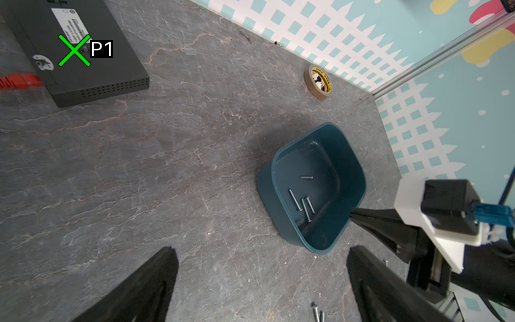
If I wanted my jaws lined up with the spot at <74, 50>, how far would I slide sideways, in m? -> 0.211 m left
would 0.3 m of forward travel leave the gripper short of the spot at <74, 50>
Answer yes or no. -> no
